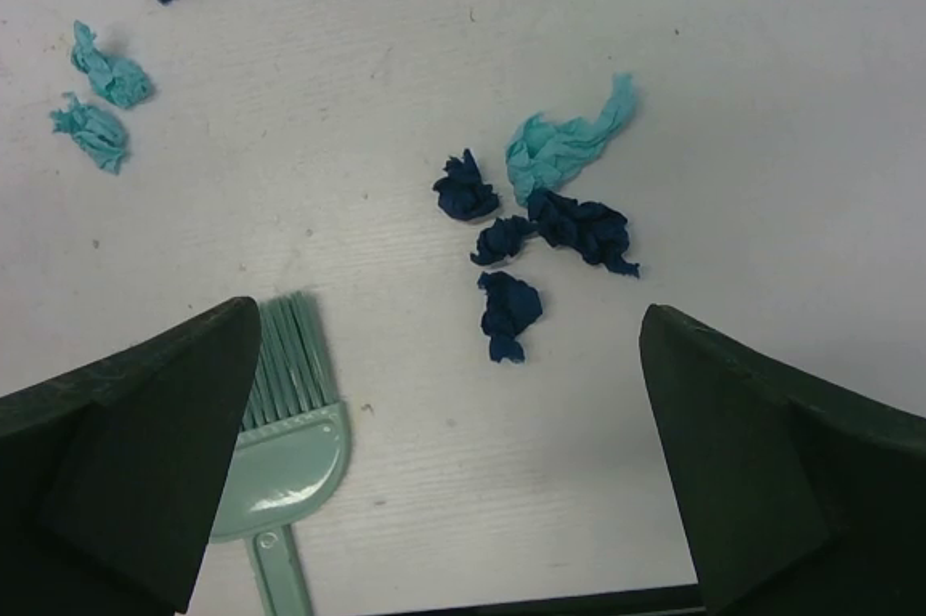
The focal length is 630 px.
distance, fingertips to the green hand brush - 23.1 cm
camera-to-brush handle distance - 33.6 cm
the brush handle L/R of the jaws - left
